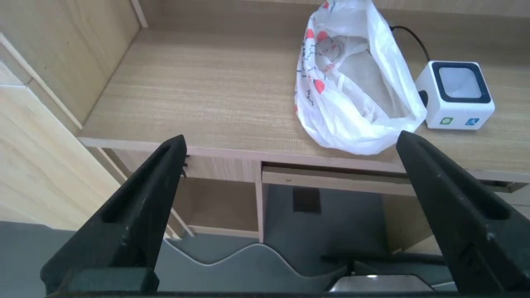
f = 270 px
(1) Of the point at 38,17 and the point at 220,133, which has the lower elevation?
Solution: point at 220,133
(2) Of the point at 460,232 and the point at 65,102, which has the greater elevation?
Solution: point at 460,232
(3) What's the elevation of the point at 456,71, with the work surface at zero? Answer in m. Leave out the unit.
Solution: 0.064
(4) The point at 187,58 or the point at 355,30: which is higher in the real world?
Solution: point at 355,30
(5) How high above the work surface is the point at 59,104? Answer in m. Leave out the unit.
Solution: 0.052
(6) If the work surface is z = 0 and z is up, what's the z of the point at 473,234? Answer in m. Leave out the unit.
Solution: 0.297
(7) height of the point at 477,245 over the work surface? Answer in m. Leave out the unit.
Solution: 0.297
